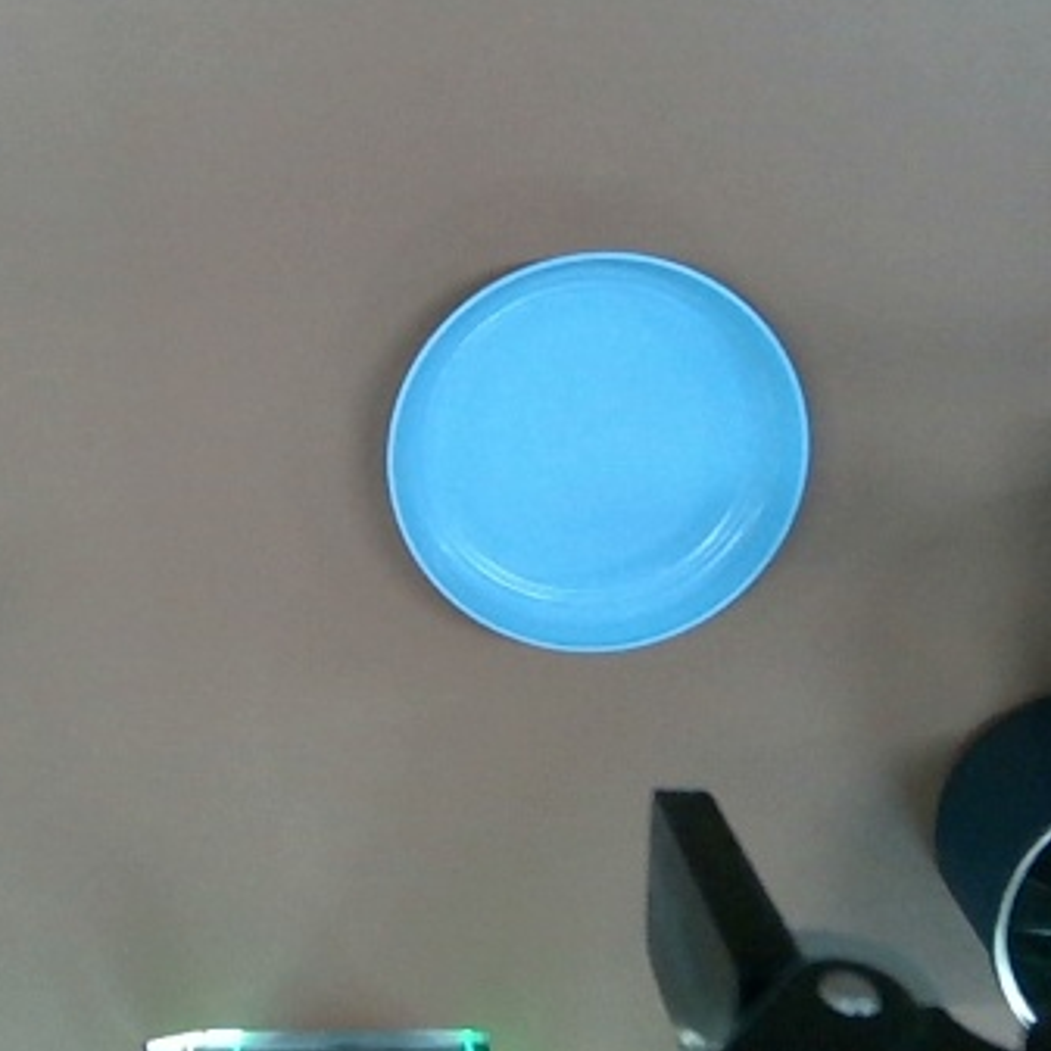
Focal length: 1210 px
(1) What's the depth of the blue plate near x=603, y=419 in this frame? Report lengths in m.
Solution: 0.583 metres
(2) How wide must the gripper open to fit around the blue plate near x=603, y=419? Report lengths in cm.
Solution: 19.8 centimetres
